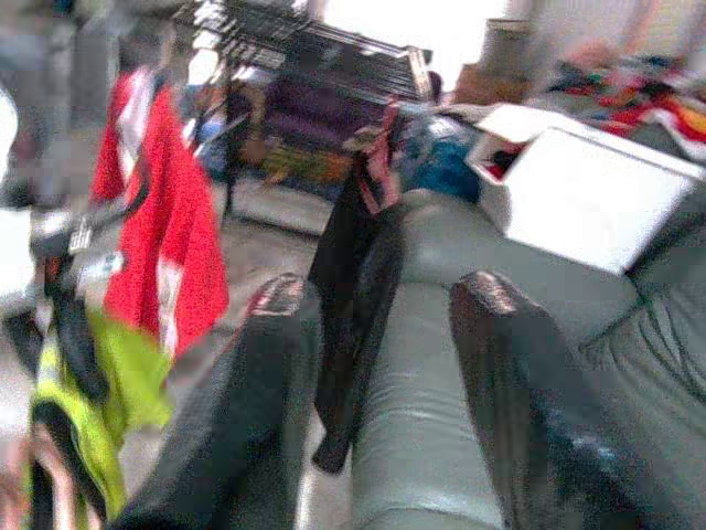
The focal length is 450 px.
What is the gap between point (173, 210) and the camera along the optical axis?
2.470ft

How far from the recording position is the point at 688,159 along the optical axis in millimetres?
1104

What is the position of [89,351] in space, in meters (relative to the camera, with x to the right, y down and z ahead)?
(-0.189, 0.065, 0.323)

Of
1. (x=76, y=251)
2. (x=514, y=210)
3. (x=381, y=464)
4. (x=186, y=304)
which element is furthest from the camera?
(x=514, y=210)

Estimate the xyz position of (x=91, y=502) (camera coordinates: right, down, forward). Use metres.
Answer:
(-0.178, 0.165, 0.307)

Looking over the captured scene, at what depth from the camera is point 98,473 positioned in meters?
0.311

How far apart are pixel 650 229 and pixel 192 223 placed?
96.0 centimetres

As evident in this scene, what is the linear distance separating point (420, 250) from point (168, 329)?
1.751 feet

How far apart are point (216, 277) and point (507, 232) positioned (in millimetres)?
651

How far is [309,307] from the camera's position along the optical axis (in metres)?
0.084

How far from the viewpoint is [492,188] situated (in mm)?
1157

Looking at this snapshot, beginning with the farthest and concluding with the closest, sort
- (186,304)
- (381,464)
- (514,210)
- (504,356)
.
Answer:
(514,210) > (186,304) > (381,464) > (504,356)

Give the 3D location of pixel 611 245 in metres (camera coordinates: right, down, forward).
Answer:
(0.595, -0.038, 1.008)

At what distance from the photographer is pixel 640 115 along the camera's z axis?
4.162 ft

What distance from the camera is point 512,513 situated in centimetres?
6.8

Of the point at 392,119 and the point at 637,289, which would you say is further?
the point at 637,289

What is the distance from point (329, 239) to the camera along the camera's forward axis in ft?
2.881

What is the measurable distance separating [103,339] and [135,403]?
6.4 cm

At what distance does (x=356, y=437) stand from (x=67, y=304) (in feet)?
1.712

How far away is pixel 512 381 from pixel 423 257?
0.920 m

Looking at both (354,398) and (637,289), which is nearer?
(354,398)

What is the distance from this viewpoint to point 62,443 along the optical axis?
0.305m

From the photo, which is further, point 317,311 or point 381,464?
point 381,464
